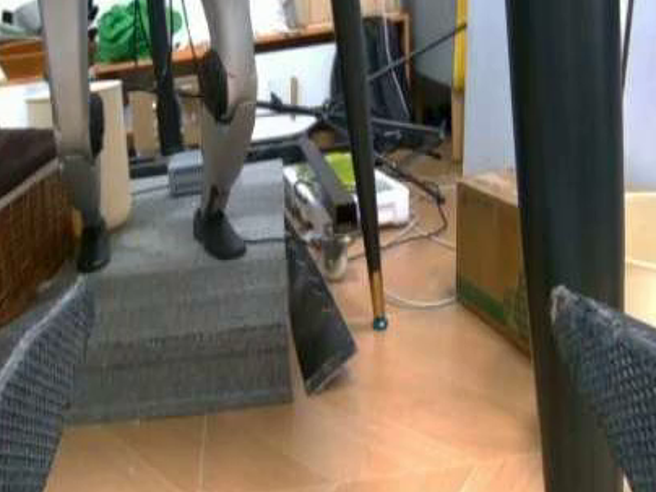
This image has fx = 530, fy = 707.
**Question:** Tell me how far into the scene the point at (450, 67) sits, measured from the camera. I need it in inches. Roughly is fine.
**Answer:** It's about 77 in away.

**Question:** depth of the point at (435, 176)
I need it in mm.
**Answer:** 1888 mm, roughly.

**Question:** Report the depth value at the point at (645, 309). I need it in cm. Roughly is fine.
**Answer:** I'd estimate 61 cm.

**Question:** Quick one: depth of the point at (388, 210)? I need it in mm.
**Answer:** The camera is 1483 mm from the point at (388, 210).

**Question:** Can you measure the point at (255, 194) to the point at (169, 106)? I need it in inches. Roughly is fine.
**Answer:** It's about 19 in.

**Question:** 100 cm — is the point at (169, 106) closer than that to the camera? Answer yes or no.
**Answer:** No.

